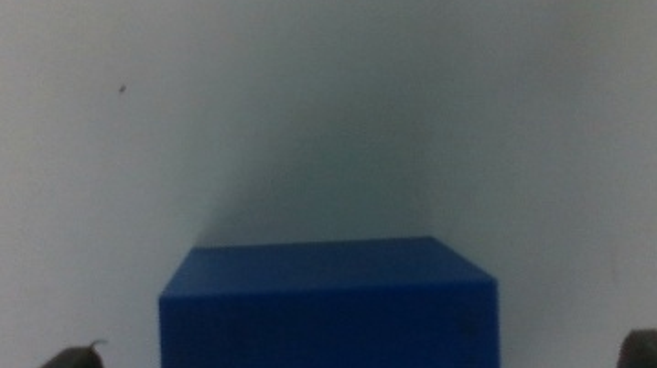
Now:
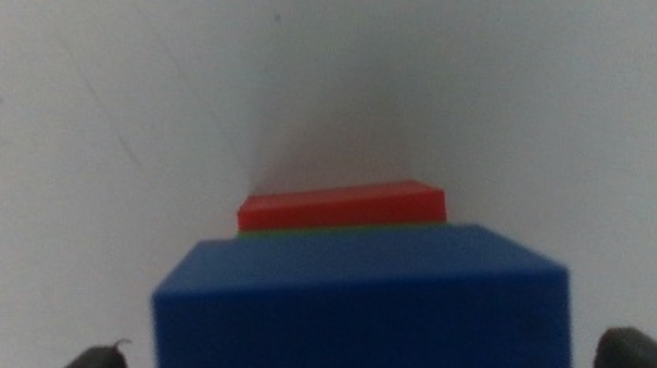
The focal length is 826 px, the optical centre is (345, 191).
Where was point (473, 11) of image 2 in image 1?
out of view
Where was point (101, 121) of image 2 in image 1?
out of view
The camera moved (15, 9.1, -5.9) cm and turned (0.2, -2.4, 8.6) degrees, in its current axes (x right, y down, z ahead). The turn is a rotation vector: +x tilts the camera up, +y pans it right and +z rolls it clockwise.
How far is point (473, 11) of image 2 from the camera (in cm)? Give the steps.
Same point in image 1: out of view, so can't triangulate
Estimated depth ≈ 23.7 cm
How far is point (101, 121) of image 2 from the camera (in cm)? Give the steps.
Same point in image 1: out of view, so can't triangulate
Estimated depth ≈ 23.3 cm
